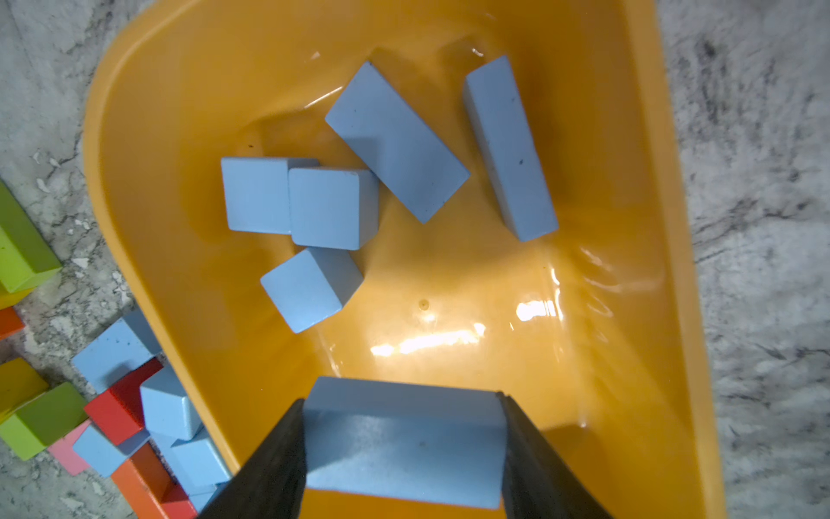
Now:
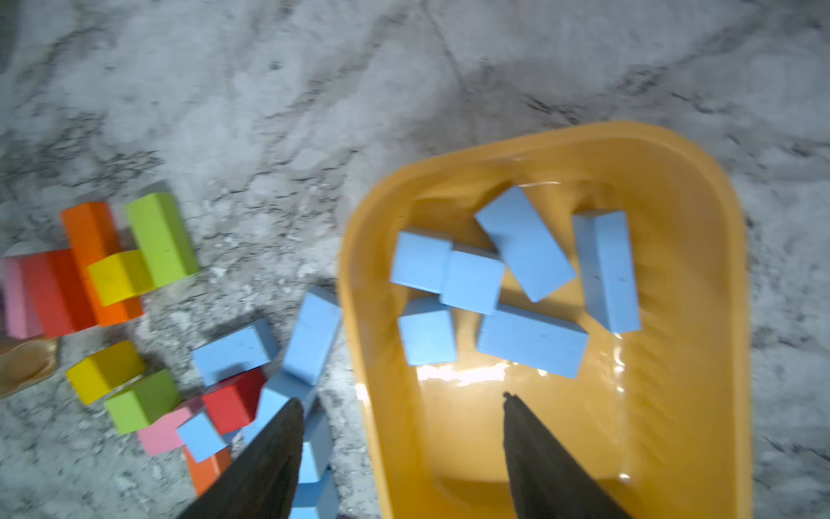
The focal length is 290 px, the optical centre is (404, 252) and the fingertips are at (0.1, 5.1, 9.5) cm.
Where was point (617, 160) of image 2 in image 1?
out of view
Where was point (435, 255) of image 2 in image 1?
[269, 182]
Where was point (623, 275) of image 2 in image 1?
[523, 154]
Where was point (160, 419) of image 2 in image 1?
[67, 437]
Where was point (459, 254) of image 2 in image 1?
[298, 173]
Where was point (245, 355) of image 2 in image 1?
[127, 352]
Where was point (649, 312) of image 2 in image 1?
[574, 203]
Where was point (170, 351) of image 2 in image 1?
[66, 362]
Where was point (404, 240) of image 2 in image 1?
[227, 169]
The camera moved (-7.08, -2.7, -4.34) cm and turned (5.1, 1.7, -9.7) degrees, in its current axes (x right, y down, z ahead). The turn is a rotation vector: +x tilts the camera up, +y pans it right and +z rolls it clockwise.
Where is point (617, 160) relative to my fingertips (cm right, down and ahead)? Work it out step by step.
Match in image 1: out of view, so can't triangulate
Depth ≈ 13.3 cm
Right of the camera ≈ 9.8 cm
Down from the camera ≈ -3.9 cm
From the fingertips = (right, down, depth) - fingertips = (9.8, -3.9, 13.3) - (0.1, 5.1, 9.5) = (9.7, -9.0, 3.8) cm
Would closing now pinch that exact spot? no
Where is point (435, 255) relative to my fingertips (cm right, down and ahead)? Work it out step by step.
Match in image 1: (269, 182)
Lens distortion: small
Without the rotation = (269, 182) rotated by (-5.1, -1.7, 9.7) degrees = (273, 186)
Parallax in x = 273 - 435 = -162 px
Pixels from centre = 273 - 404 = -131 px
Depth = (focal length * move right - pixels from centre * move ahead) / parallax = (290 * (-7.08) - (-131) * (-4.34)) / (-162) = (-2053.2 - 568.54) / (-162) = -2621.74 / (-162) = 16.2 cm
Right of the camera = (x - centre x) * depth / focal length = (435 - 404) * 16.2 / 290 = 1.7 cm
Down from the camera = (y - centre y) * depth / focal length = (255 - 252) * 16.2 / 290 = 0.2 cm
From the fingertips = (right, down, depth) - fingertips = (1.7, 0.2, 16.2) - (0.1, 5.1, 9.5) = (1.6, -4.9, 6.7) cm
Would closing now pinch that exact spot? no
